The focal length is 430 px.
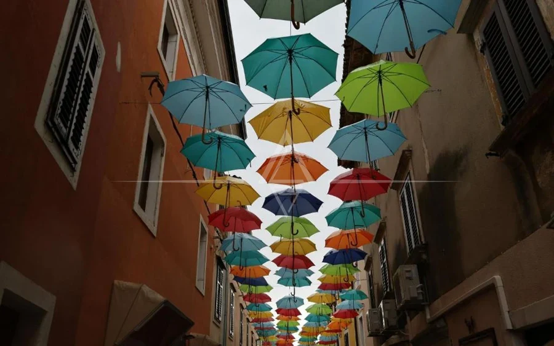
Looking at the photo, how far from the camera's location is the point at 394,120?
12.0m

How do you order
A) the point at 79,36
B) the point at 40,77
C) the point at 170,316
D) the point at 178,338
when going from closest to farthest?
the point at 40,77 → the point at 79,36 → the point at 170,316 → the point at 178,338

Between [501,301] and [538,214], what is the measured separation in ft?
4.60

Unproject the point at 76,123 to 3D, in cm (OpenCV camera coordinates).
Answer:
(-240, -60, 519)

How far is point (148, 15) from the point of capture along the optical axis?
901 cm

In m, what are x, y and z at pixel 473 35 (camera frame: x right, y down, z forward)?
(2.91, -2.04, 6.43)

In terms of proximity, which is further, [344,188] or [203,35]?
[203,35]

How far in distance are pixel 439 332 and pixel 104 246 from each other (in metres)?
6.15

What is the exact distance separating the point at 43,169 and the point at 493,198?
5446 millimetres

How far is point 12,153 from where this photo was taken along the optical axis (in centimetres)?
362

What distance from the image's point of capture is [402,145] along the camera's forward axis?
11.2 metres

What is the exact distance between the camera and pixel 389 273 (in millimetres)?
13531

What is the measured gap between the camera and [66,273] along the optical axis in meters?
4.89

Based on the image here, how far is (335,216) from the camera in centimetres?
1283

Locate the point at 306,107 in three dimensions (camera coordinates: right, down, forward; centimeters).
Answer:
(61, -137, 910)

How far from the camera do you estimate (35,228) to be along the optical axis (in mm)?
4062

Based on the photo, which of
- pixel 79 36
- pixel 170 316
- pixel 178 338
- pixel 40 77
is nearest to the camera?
pixel 40 77

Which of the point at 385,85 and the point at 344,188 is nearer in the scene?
the point at 385,85

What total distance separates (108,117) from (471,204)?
18.3 ft

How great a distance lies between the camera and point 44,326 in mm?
4309

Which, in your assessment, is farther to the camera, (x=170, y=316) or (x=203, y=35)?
(x=203, y=35)

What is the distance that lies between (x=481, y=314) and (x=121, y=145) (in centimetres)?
620

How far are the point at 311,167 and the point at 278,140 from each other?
157 cm
